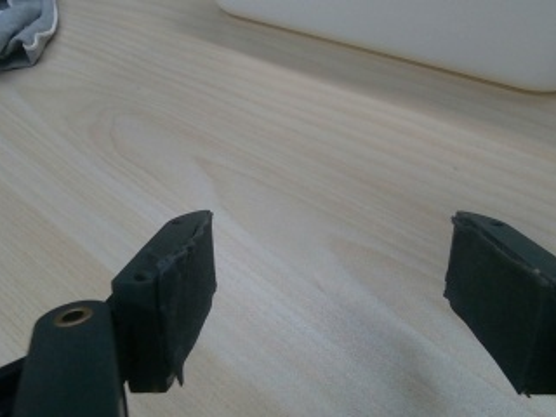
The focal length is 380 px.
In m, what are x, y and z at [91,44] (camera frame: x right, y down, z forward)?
(-0.140, -0.124, 0.290)

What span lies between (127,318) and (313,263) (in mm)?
98

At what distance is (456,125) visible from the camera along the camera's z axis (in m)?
0.19

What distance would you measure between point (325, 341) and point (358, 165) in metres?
0.09

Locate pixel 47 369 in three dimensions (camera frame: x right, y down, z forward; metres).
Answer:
(-0.033, 0.023, 0.056)

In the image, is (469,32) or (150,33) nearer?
(469,32)

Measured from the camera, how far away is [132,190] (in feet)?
0.64

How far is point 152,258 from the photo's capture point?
0.08 metres

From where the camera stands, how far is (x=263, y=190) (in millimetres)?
184

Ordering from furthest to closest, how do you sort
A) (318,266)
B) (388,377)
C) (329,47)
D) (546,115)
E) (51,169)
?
(329,47) → (51,169) → (546,115) → (318,266) → (388,377)

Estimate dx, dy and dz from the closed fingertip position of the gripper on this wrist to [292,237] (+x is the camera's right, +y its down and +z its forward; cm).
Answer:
(-0.8, 0.6, 5.5)

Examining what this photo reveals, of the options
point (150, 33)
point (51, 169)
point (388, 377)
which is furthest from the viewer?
point (150, 33)

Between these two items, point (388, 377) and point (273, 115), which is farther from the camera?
point (273, 115)

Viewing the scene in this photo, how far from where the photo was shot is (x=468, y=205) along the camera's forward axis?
0.16 m

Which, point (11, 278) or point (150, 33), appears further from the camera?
point (150, 33)

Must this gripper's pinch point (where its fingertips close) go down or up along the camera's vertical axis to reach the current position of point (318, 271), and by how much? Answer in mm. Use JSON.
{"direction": "down", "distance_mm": 20}

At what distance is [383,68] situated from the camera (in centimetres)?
22.7

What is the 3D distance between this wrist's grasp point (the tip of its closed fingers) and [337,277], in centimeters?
4.7

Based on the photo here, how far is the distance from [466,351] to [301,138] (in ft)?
0.41

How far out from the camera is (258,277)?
0.518 feet

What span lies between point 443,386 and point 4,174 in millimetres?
241

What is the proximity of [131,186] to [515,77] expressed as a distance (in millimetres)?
209

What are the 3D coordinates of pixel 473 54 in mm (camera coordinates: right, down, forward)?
(105, -83, 197)

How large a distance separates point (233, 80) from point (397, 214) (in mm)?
137

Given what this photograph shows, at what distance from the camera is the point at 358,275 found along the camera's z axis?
15.2 centimetres

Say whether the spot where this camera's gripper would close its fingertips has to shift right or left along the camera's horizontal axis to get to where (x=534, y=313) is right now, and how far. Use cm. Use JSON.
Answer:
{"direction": "right", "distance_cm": 3.1}

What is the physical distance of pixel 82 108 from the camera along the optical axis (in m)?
0.24
